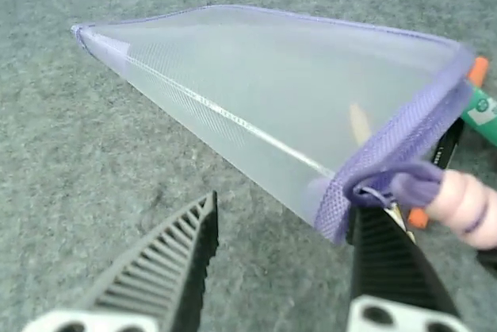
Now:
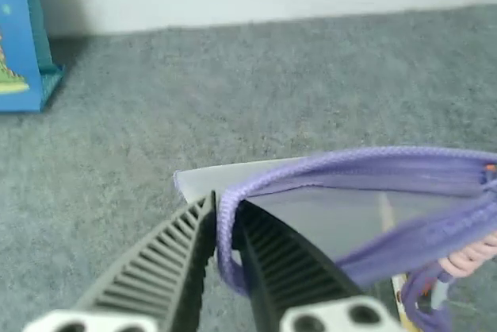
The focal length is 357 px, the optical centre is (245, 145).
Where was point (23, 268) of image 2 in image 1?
out of view
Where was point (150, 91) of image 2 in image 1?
[45, 17]
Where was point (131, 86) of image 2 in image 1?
[20, 13]
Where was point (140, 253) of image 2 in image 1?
on the gripper
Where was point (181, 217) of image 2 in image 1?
on the gripper
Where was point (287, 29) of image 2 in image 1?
out of view
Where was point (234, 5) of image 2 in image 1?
out of view
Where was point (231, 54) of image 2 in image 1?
out of view
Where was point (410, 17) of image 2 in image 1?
out of view
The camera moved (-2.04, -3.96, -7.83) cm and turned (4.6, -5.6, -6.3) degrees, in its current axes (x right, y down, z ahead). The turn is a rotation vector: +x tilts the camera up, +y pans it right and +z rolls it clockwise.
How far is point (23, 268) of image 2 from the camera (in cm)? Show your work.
Match in image 1: out of view, so can't triangulate
Depth by eye ≈ 29.2 cm
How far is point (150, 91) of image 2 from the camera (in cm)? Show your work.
Match in image 1: (45, 17)
Lens distortion: small
Without the rotation = (45, 17) rotated by (-4.6, 5.6, 6.3) degrees = (105, 36)
Shift in y = 36 − 91 = -55 px
Pixels from centre = 36 − 145 = -109 px
Depth = (focal length × move down − pixels from centre × move ahead) ÷ shift = (357 × (-3.96) − (-109) × (-7.83)) ÷ (-55) = (-1413.72 − 853.47) ÷ (-55) = -2267.19 ÷ (-55) = 41.2 cm
